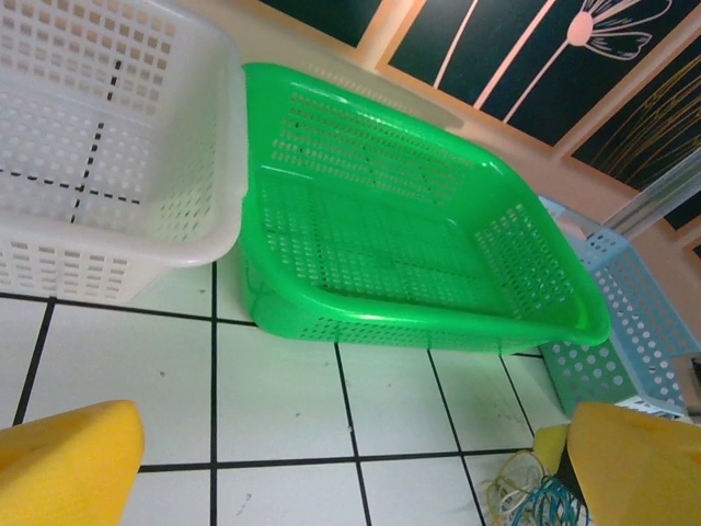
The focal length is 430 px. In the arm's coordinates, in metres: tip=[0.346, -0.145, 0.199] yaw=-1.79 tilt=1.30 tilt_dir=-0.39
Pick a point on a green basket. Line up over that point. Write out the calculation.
Green basket: pixel (390, 232)
Going straight down, the gripper lands: below the image
Offset right in the image ≈ 0.151 m
Offset up in the image ≈ 0.327 m
Image right, in the arm's axes = (cos(yaw), sin(yaw)) = (cos(-1.79), sin(-1.79)) = (-0.217, -0.976)
Image up, in the arm's axes = (-sin(yaw), cos(yaw)) = (0.976, -0.217)
Move = offset right * image right + offset up * image up = 0.151 * (-0.217, -0.976) + 0.327 * (0.976, -0.217) = (0.286, -0.218) m
Goal = tip + move = (0.346, -0.145) + (0.286, -0.218) = (0.632, -0.363) m
Length of the move = sqrt(0.286^2 + (-0.218)^2) = 0.360 m
Lined up before moving (within 0.02 m)? 0.360 >= 0.02, so no
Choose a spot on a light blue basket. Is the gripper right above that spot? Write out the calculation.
Light blue basket: pixel (627, 372)
Going straight down, the gripper lands: below the image
Offset right in the image ≈ 0.352 m
Offset up in the image ≈ 0.172 m
Image right, in the arm's axes = (cos(yaw), sin(yaw)) = (cos(-1.79), sin(-1.79)) = (-0.217, -0.976)
Image up, in the arm's axes = (-sin(yaw), cos(yaw)) = (0.976, -0.217)
Move = offset right * image right + offset up * image up = 0.352 * (-0.217, -0.976) + 0.172 * (0.976, -0.217) = (0.091, -0.381) m
Goal = tip + move = (0.346, -0.145) + (0.091, -0.381) = (0.437, -0.526) m
Length of the move = sqrt(0.091^2 + (-0.381)^2) = 0.392 m
Lined up (within 0.02 m)? 0.392 >= 0.02, so no
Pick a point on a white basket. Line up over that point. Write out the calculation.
White basket: pixel (125, 145)
Going straight down, the gripper lands: below the image
Offset right in the image ≈ -0.118 m
Offset up in the image ≈ 0.284 m
Image right, in the arm's axes = (cos(yaw), sin(yaw)) = (cos(-1.79), sin(-1.79)) = (-0.217, -0.976)
Image up, in the arm's axes = (-sin(yaw), cos(yaw)) = (0.976, -0.217)
Move = offset right * image right + offset up * image up = -0.118 * (-0.217, -0.976) + 0.284 * (0.976, -0.217) = (0.303, 0.054) m
Goal = tip + move = (0.346, -0.145) + (0.303, 0.054) = (0.649, -0.091) m
Length of the move = sqrt(0.303^2 + 0.054^2) = 0.308 m
Lined up before moving (within 0.02 m)? 0.308 >= 0.02, so no
